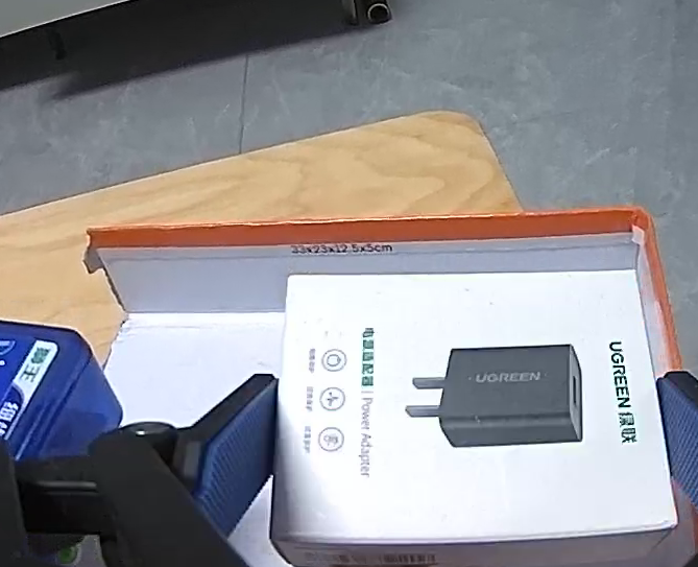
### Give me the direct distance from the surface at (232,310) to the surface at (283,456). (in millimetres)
Approx. 204 millimeters.

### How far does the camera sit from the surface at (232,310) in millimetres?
Approx. 331 millimeters.

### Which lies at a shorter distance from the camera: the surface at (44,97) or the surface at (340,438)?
The surface at (340,438).

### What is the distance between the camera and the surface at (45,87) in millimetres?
Approx. 1373 millimeters.

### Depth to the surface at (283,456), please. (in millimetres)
Approx. 131 millimeters.

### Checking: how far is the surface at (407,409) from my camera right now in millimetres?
Approx. 133 millimeters.

